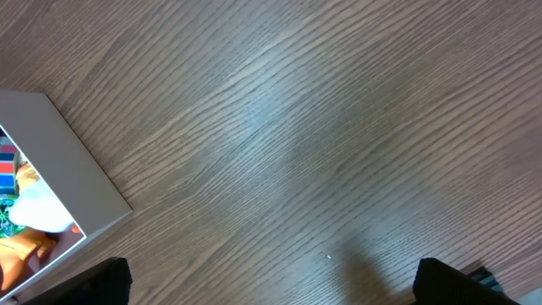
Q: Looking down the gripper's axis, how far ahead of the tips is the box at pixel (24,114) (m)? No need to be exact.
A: Roughly 0.26 m ahead of the tips.
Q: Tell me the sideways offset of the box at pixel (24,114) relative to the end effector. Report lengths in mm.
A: Roughly 277 mm left for the box at pixel (24,114).
